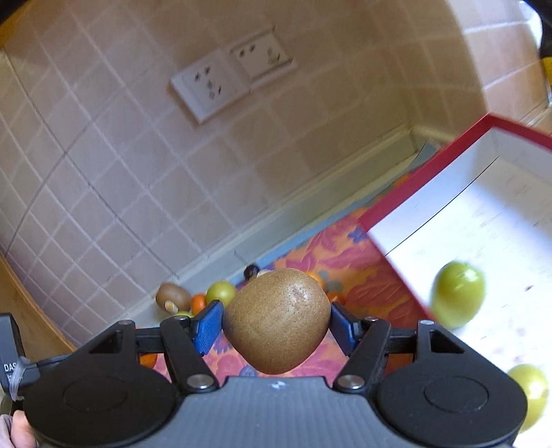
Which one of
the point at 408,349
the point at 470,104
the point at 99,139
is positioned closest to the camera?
the point at 408,349

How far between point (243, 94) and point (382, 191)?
254mm

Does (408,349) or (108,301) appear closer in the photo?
(408,349)

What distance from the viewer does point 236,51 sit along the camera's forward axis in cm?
29.3

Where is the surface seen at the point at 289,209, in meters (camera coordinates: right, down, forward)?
(0.020, -0.058, 0.425)

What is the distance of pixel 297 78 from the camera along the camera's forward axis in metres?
0.34

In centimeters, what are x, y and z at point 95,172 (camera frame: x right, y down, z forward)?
(-29.7, -11.7, 33.2)

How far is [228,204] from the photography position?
41.4cm

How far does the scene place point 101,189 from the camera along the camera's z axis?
348 millimetres

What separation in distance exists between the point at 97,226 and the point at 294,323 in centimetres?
42.4

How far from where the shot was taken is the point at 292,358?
112 mm

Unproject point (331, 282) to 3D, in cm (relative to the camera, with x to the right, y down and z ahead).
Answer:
(6.5, 4.6, 30.4)

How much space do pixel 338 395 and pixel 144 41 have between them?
0.44m

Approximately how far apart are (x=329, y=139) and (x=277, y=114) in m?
0.10

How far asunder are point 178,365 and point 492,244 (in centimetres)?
27.7

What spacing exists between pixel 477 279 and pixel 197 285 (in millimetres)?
433

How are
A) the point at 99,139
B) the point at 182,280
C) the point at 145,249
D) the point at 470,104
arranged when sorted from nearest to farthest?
the point at 470,104 → the point at 99,139 → the point at 145,249 → the point at 182,280

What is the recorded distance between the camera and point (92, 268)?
40.8cm

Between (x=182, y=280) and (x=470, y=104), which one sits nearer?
(x=470, y=104)

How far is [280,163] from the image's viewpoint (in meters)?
0.40

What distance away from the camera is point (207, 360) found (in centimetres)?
31.8

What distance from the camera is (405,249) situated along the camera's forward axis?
0.874ft

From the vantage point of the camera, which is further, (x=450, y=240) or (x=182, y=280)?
(x=182, y=280)
